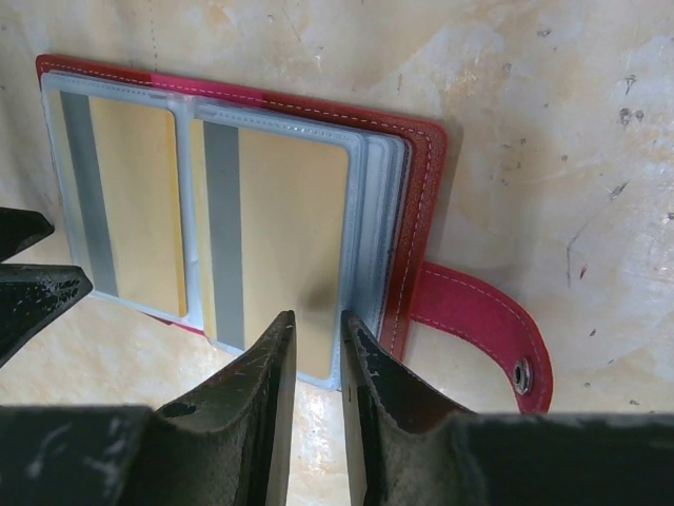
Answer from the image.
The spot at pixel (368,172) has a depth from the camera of 13 cm.
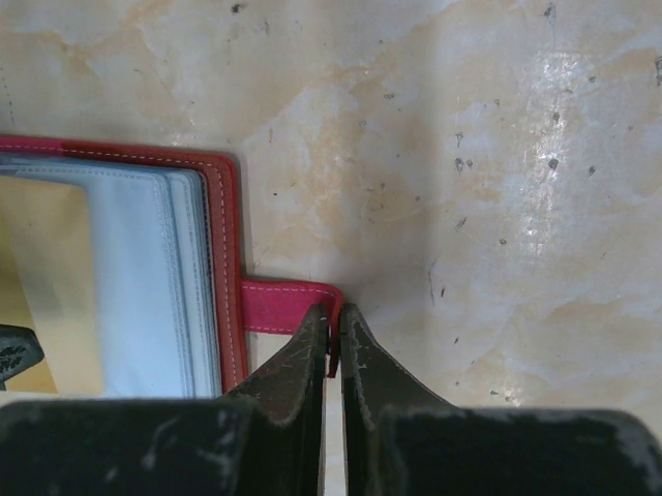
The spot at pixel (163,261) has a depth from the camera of 14 cm.
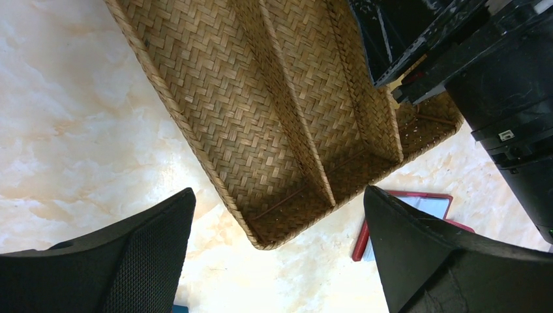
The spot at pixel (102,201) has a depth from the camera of 24 cm.
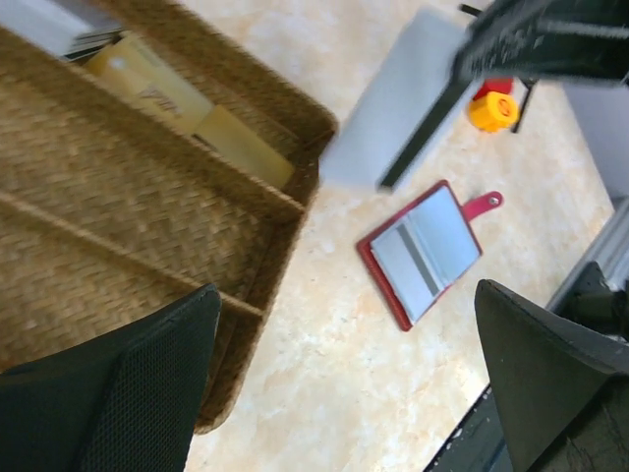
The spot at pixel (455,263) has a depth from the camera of 47 cm.
